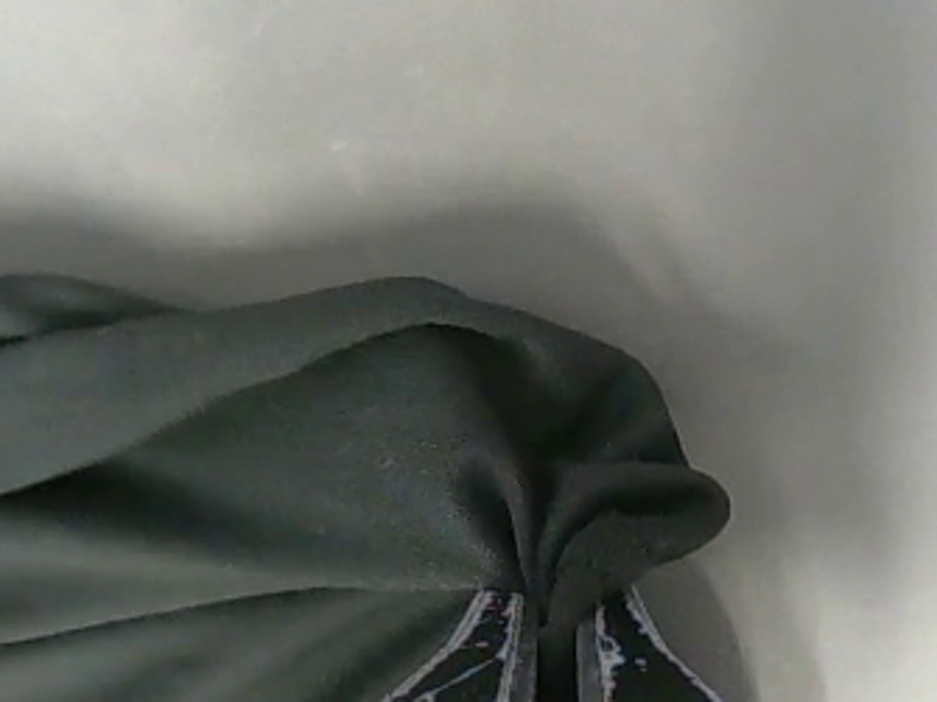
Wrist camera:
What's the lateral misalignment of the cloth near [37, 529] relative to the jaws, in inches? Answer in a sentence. Compared with the fingertips, the cloth near [37, 529] sits off to the side by 3.2 in to the left.
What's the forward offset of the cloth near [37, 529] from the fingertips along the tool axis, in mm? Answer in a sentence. Along the gripper's pointing direction, the cloth near [37, 529] lies ahead of the fingertips by 14 mm.
